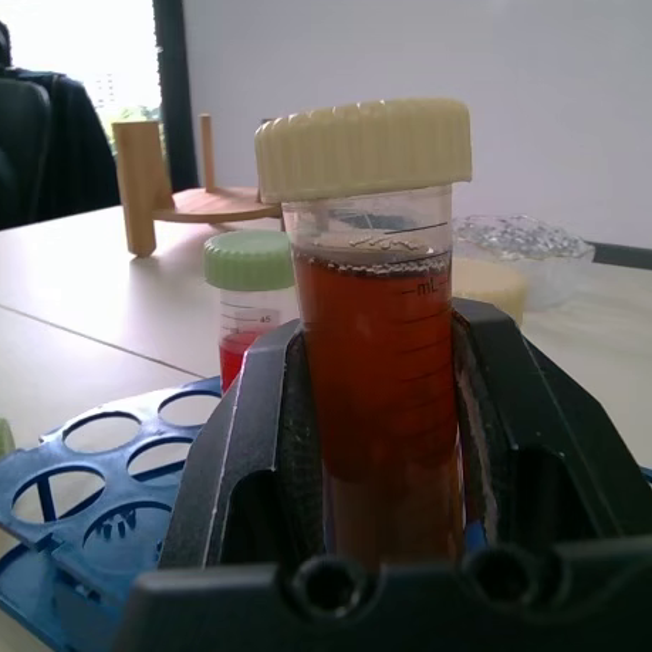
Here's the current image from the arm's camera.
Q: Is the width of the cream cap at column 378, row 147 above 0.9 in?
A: no
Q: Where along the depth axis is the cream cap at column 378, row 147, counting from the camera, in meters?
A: 0.072 m
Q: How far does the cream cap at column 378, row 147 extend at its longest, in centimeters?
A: 2.9 cm
